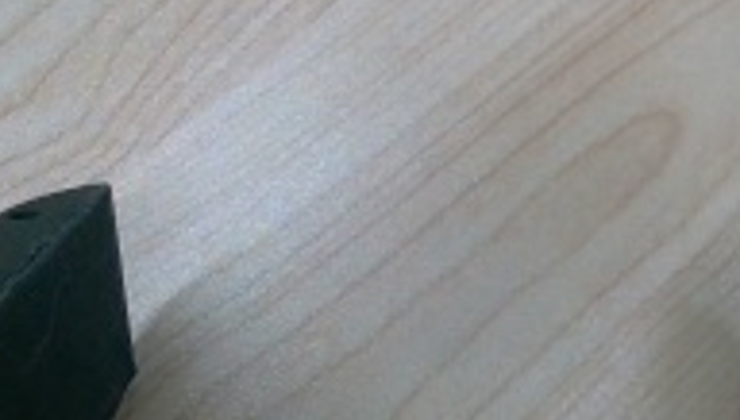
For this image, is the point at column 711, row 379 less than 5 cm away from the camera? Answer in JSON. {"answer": false}
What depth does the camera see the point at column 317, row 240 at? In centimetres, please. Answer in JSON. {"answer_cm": 12}
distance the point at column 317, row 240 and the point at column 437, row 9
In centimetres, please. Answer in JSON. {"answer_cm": 4}
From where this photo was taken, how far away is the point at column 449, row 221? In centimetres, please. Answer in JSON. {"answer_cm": 12}
